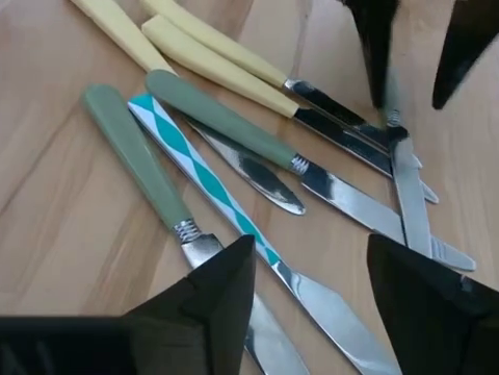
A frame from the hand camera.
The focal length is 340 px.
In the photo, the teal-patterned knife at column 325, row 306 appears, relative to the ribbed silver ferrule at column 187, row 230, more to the right.
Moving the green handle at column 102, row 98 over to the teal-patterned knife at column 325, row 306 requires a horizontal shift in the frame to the right.
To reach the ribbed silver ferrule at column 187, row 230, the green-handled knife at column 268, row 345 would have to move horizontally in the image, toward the left.
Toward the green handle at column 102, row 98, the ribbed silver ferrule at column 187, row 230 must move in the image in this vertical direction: up.
